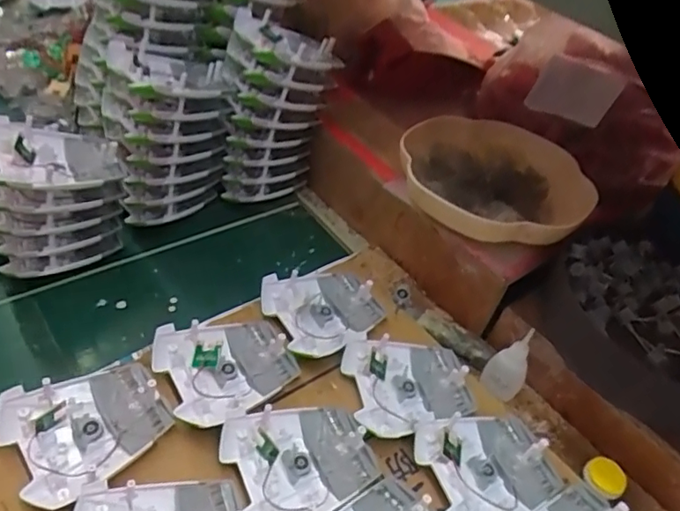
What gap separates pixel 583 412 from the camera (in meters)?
0.499

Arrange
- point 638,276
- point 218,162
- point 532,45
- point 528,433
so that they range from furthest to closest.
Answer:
1. point 532,45
2. point 218,162
3. point 638,276
4. point 528,433

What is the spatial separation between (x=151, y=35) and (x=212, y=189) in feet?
0.580

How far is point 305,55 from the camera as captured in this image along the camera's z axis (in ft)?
1.928

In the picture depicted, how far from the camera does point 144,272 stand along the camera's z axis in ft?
1.810

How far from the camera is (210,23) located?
0.631 m

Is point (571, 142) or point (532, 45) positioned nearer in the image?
point (571, 142)

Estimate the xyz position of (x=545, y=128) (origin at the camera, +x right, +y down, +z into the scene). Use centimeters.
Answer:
(23.3, -14.4, 62.3)

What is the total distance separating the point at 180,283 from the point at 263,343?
124mm

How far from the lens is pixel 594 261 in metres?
0.542

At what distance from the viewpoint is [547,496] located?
43.6 cm

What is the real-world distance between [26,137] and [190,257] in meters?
0.188

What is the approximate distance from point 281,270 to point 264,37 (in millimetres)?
248

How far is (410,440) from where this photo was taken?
45.2cm

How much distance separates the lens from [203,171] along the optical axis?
23.49 inches

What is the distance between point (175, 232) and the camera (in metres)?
0.593

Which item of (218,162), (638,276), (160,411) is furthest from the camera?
(218,162)

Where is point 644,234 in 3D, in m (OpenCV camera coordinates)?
(0.325, -0.022, 0.588)

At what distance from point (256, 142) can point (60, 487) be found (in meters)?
0.374

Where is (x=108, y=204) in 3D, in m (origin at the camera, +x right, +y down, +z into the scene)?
(-0.215, -0.047, 0.513)

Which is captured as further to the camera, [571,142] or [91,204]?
[571,142]

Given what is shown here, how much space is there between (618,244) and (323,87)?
35.0cm

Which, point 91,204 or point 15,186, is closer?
point 15,186
